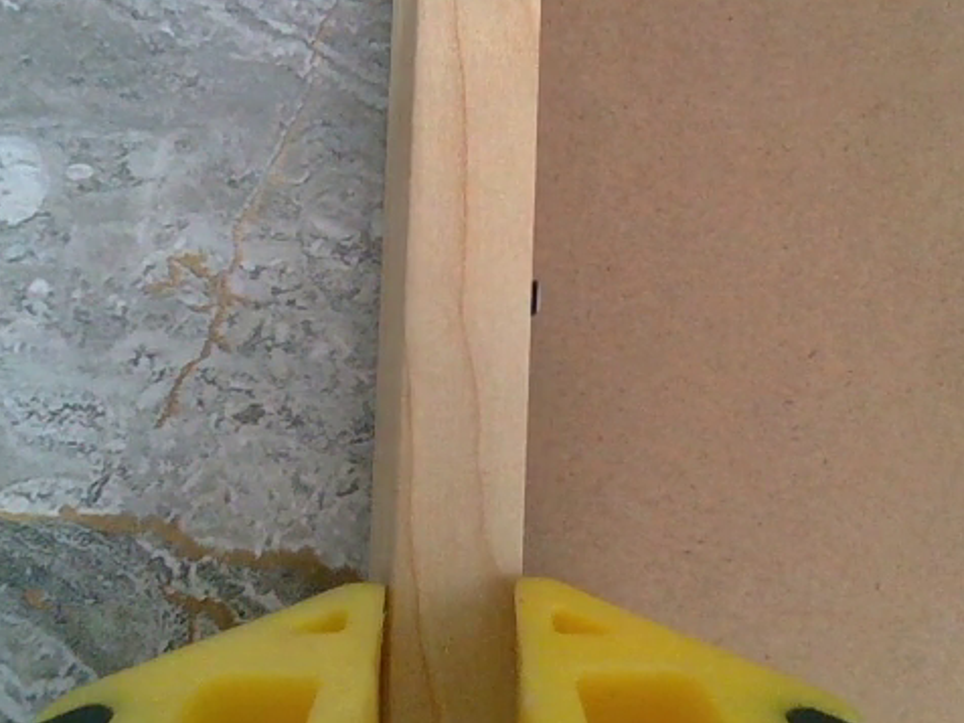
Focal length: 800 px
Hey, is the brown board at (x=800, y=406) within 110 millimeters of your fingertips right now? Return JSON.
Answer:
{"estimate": true}
